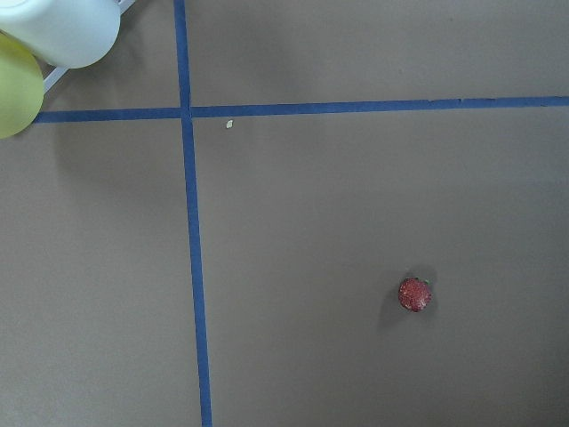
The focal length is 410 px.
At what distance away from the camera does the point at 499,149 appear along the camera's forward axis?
0.41 m

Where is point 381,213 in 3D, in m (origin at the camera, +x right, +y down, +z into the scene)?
(0.094, -0.002, 0.402)

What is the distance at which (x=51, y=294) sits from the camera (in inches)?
14.74

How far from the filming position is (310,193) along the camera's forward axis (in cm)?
39.4

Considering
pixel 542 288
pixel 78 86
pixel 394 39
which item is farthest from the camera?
pixel 542 288

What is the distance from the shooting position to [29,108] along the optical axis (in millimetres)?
281

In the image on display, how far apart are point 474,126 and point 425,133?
5.1 cm

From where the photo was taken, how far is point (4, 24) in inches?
8.94

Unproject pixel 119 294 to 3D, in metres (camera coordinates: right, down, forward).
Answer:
(-0.152, 0.073, 0.381)

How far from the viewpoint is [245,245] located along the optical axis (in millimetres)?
390

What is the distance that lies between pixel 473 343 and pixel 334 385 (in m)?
0.15

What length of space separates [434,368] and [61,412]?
1.184ft

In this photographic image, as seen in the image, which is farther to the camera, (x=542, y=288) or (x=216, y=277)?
(x=542, y=288)

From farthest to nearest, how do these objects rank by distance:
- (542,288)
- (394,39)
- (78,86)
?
(542,288) > (394,39) > (78,86)

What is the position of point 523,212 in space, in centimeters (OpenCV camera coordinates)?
(24.1, -0.4, 41.7)

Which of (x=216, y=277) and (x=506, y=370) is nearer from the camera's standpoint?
(x=216, y=277)

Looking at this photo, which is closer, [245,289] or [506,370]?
[245,289]

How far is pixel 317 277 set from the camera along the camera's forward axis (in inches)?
15.73

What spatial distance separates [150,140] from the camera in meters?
0.38

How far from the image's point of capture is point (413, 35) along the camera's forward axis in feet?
1.29

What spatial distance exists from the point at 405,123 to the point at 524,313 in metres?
0.23

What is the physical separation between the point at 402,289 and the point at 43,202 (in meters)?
0.34

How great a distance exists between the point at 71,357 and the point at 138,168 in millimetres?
184
